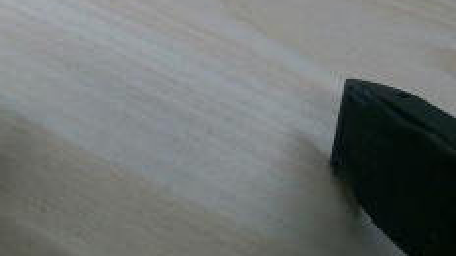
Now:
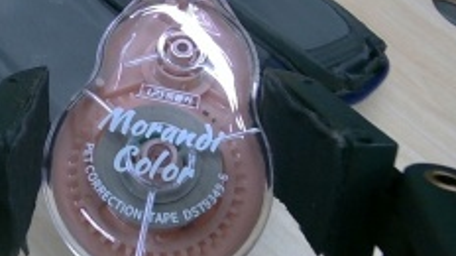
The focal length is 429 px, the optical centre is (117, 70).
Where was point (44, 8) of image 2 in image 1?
out of view
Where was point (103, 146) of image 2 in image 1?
out of view
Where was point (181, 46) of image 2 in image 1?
out of view
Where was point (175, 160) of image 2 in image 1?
out of view
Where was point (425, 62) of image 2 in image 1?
out of view
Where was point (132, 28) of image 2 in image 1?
out of view
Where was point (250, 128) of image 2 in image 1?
out of view
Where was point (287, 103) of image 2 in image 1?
on the gripper
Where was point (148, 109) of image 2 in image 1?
out of view
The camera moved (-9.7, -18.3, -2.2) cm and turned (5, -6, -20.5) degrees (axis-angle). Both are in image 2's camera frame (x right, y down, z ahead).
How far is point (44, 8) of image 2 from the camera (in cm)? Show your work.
Same point in image 1: out of view, so can't triangulate
Depth ≈ 26.2 cm
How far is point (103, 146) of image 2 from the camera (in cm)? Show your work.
Same point in image 1: out of view, so can't triangulate
Depth ≈ 8.7 cm
